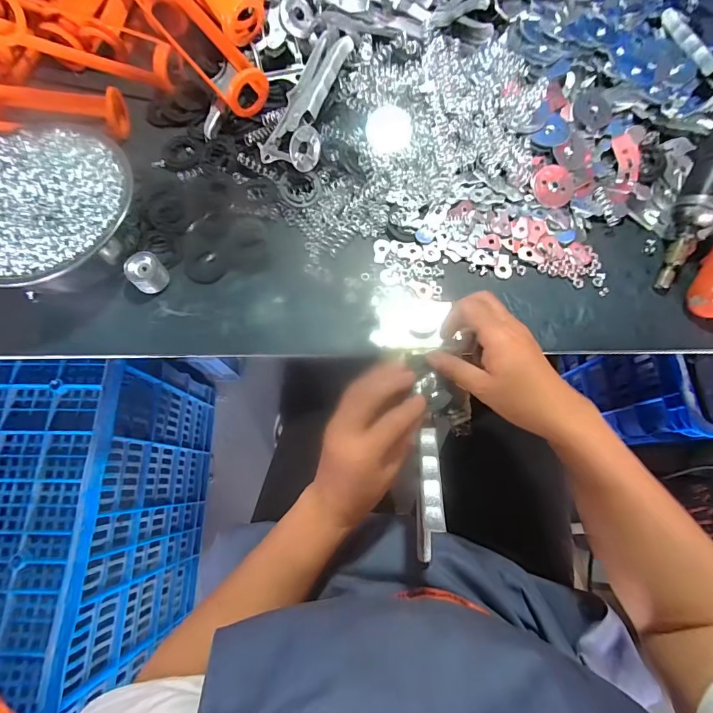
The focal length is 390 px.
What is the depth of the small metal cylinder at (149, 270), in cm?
40.7
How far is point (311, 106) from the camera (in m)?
0.42
